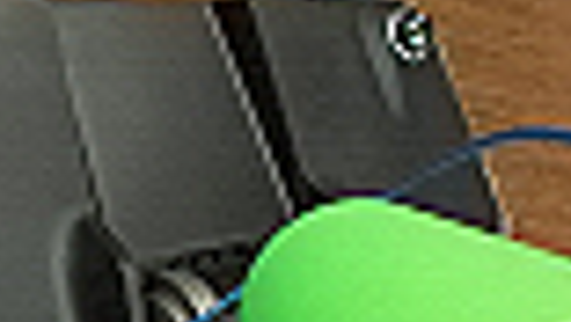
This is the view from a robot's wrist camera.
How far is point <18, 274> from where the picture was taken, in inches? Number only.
15.8
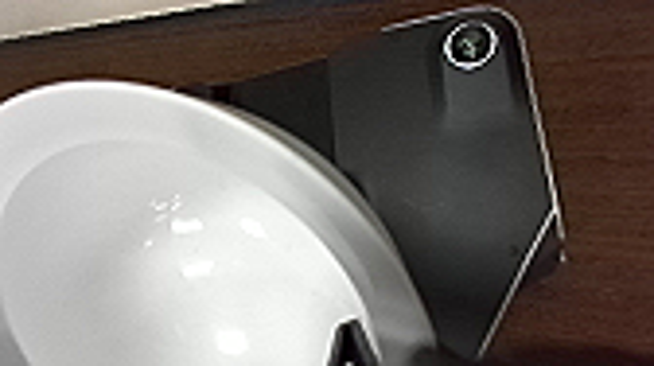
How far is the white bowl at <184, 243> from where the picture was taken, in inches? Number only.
6.1
